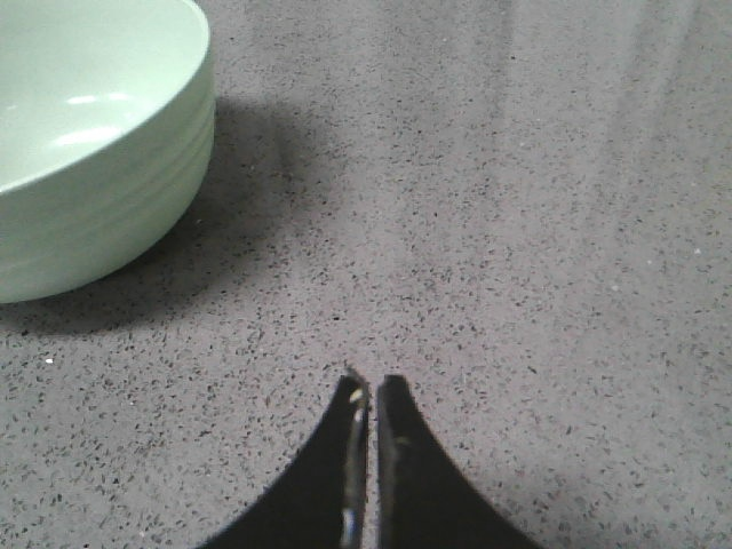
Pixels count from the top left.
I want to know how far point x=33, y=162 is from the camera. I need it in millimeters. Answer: Looks like 334 millimeters.
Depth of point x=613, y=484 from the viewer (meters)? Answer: Its depth is about 0.202 meters.
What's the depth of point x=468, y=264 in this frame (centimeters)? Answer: That's 27.8 centimeters.
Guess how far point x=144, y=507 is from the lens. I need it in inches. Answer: Roughly 8.2 inches from the viewpoint.
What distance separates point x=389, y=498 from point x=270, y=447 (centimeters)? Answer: ~15.3 centimeters
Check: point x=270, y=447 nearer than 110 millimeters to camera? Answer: No.
